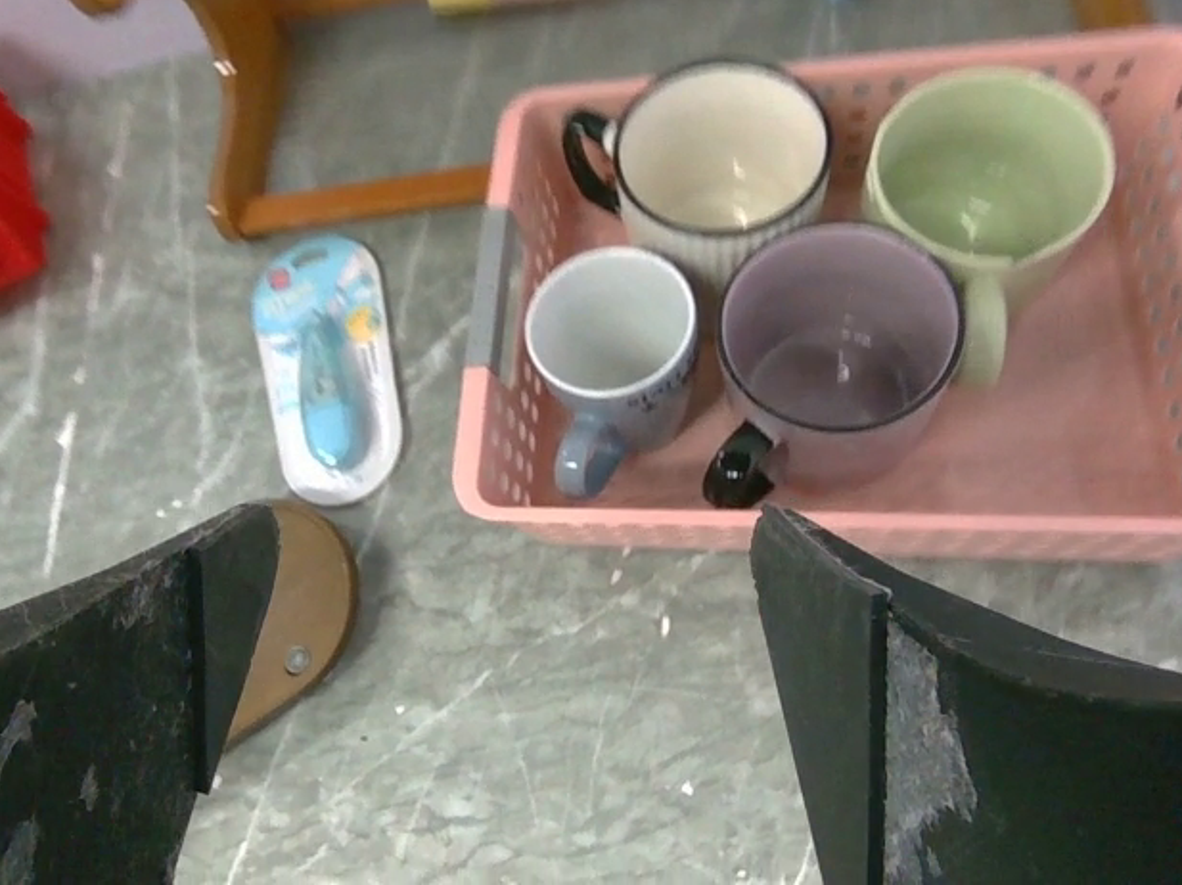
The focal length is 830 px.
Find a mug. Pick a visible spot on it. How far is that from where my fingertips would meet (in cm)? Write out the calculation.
Where the fingertips would meet: pixel (511, 526), depth ≈ 14.9 cm
Mug: pixel (610, 320), depth ≈ 35.7 cm
Ahead = object depth − fingertip depth = 35.7 − 14.9 = 20.8 cm
Right of the fingertips ≈ 3.4 cm
Down from the fingertips ≈ -6.2 cm
Total distance = √(ahead² + right² + down²) = √(20.8² + 3.4² + (-6.2)²) = 22.0 cm
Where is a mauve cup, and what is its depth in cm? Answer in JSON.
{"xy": [841, 311], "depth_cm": 36.4}
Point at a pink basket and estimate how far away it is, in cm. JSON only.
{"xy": [1140, 449], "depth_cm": 34.9}
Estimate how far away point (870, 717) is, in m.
0.094
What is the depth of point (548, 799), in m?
0.356
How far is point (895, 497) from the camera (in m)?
0.366
